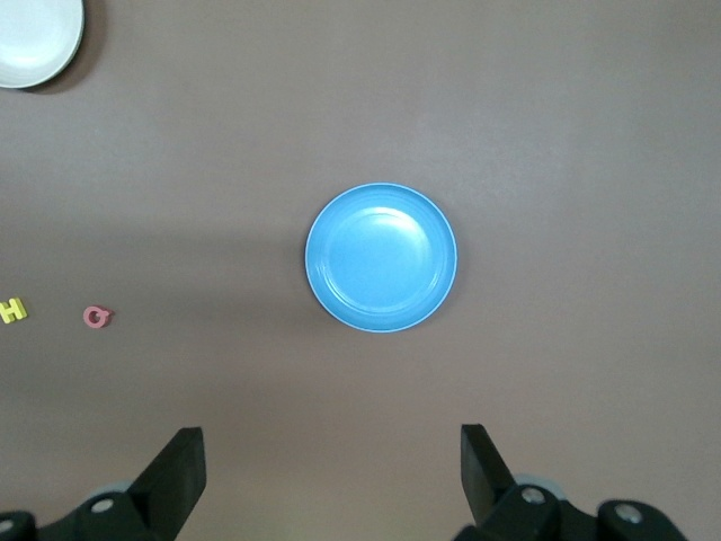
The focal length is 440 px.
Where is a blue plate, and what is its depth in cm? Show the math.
Position in the image: (381, 258)
Endpoints: (328, 204), (434, 310)
Size in the image = √((434 - 328)² + (310 - 204)²) = 150 px
True size ≈ 19.7 cm
Distance from the camera = focal length × true size / size in the image = 440 × 19.7 / 150 = 57.8 cm
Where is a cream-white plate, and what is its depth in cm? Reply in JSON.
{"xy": [41, 30], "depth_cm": 56.0}
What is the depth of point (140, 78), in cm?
57.0
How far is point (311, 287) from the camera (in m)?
0.60
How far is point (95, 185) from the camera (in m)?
0.60
